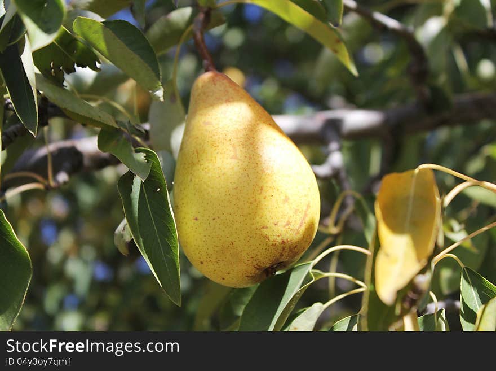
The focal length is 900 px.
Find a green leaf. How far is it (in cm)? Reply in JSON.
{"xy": [153, 223], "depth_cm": 36.0}
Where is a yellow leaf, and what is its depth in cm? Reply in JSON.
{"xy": [405, 228], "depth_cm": 32.0}
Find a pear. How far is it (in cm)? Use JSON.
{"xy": [240, 188], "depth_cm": 35.4}
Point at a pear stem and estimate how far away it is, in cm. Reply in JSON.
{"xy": [200, 39], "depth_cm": 43.2}
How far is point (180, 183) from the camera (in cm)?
37.2
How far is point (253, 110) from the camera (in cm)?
38.8
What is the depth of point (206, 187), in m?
0.358
